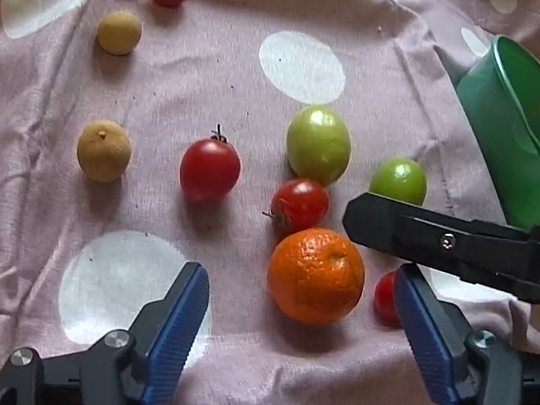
gripper opening for the green fruit at column 316, row 134: 0.033 m.
the small yellow fruit at column 103, row 150 z distance from camera: 0.130 m.
